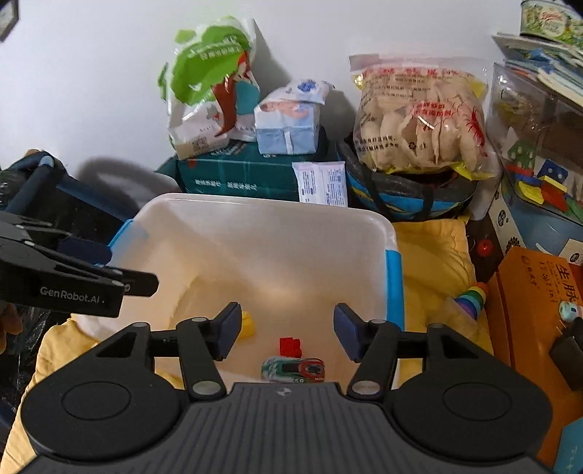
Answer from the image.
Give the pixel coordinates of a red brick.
(x=290, y=346)

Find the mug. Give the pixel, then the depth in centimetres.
Not visible

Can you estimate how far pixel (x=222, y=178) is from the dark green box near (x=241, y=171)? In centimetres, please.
4.6 cm

